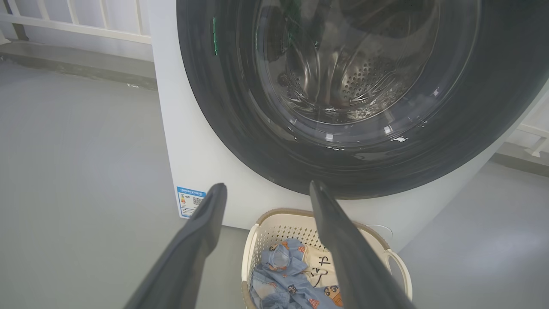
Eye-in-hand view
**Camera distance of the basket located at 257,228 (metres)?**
approx. 0.417 metres

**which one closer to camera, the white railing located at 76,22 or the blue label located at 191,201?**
the blue label

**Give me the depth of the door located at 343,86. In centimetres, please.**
approx. 35.5 centimetres

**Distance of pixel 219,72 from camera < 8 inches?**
nope

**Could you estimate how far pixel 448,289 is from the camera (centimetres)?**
approx. 53.2 centimetres

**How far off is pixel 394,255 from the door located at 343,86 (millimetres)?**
approx. 340 millimetres

